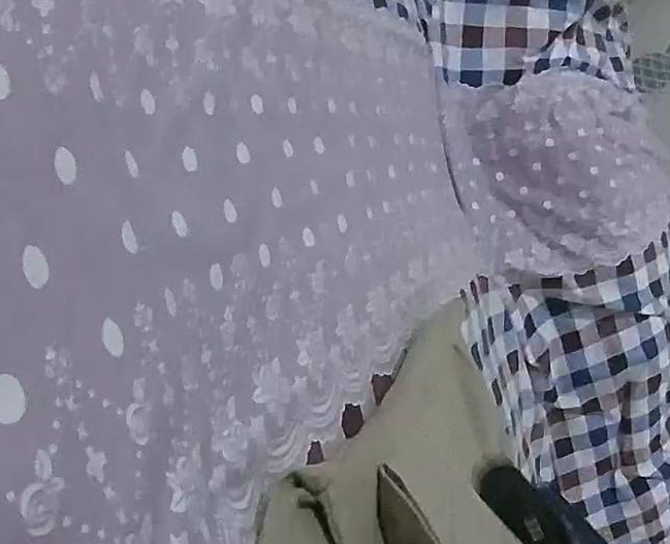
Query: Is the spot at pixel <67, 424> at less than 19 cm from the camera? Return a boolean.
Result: True
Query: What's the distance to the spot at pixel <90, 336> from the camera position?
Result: 14.8 cm.
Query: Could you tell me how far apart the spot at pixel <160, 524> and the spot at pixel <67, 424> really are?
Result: 4.1 cm.
